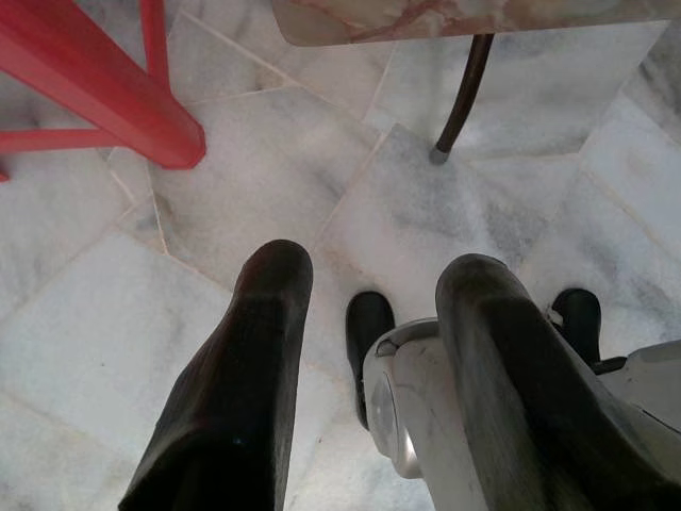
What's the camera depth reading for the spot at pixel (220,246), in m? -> 0.632
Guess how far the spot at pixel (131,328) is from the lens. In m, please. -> 0.628
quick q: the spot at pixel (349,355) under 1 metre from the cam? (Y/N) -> Y
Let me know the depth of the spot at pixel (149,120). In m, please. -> 0.494
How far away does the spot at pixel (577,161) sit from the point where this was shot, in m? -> 0.641
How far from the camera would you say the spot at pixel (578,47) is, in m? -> 0.645
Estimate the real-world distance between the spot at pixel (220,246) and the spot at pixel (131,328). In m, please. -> 0.178
